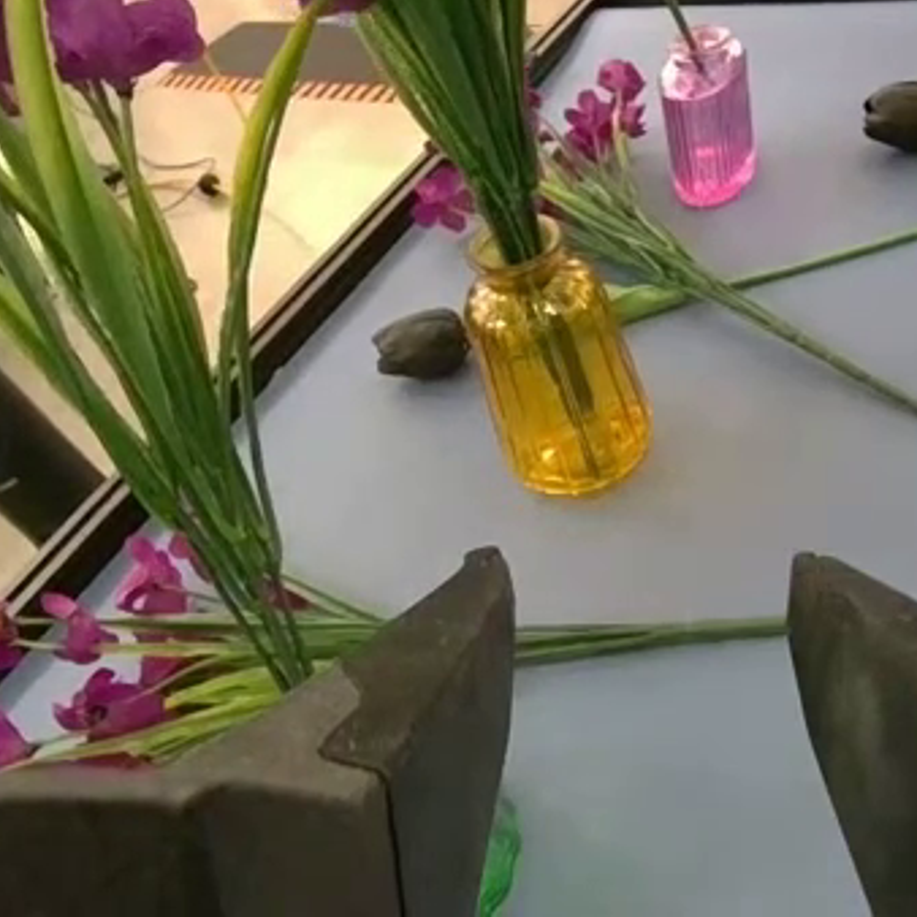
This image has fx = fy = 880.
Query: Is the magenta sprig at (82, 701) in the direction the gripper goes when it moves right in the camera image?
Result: No
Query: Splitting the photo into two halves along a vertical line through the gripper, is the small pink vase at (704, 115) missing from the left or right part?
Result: Left
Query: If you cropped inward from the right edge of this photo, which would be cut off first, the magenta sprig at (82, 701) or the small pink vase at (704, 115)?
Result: The small pink vase
